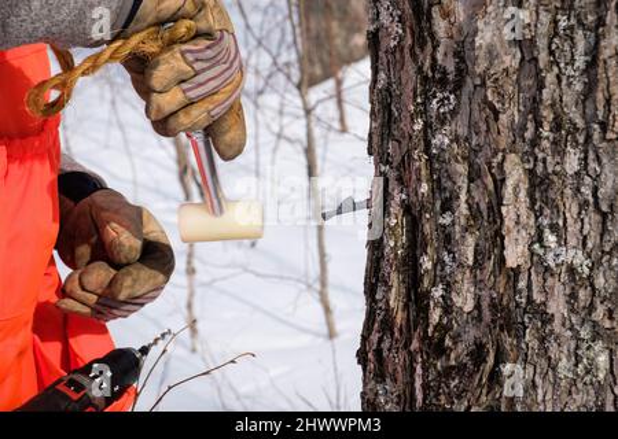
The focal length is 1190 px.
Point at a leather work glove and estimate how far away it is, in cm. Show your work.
Position in the image: (111, 255)
Edges: (96, 191), (124, 316)
Span in the image = sqrt((124 - 96)^2 + (316 - 191)^2) = 128 px
True span: about 12.8 cm
Depth = focal length * true span / span in the image = 1190 * 12.8 / 128 = 119.0 cm
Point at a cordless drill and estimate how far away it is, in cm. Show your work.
Position in the image: (92, 384)
Edges: (17, 410), (147, 354)
Span in the image = sqrt((147 - 17)^2 + (410 - 354)^2) = 142 px
True span: about 13.4 cm
Depth = focal length * true span / span in the image = 1190 * 13.4 / 142 = 112.3 cm
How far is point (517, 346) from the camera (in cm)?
94.0
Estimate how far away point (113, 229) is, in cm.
118.3
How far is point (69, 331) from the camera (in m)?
1.212
